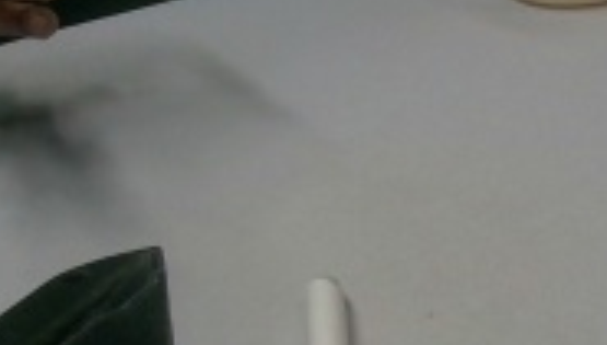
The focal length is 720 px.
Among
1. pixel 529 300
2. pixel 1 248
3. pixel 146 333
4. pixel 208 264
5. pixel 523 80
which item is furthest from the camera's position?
pixel 523 80

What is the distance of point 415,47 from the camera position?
1.432 feet

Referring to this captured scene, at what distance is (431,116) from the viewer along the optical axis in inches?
13.91

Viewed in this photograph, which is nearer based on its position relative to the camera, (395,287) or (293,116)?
(395,287)

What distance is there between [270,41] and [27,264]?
238 millimetres

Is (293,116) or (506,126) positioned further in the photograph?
(293,116)

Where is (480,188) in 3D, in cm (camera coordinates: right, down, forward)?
(7.3, 0.6, 28.9)

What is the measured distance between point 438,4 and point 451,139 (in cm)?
19.5

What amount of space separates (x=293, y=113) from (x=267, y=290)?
0.14 m

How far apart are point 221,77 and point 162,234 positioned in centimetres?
16.3

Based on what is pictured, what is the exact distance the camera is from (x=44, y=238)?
326mm

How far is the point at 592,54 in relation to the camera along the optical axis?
0.38 meters

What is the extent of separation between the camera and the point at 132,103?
440mm

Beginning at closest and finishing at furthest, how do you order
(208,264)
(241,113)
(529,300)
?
(529,300), (208,264), (241,113)

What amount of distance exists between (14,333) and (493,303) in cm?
17.9

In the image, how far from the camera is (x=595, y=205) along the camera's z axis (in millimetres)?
263

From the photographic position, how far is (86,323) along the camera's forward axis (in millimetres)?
79

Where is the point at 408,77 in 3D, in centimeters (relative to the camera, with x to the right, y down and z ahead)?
(5.9, -5.3, 40.0)

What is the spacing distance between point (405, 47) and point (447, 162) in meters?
0.14

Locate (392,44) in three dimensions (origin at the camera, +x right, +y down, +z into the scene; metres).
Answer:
(0.056, -0.079, 0.447)

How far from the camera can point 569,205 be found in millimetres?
267

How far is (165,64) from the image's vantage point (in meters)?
0.49

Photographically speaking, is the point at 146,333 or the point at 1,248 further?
the point at 1,248
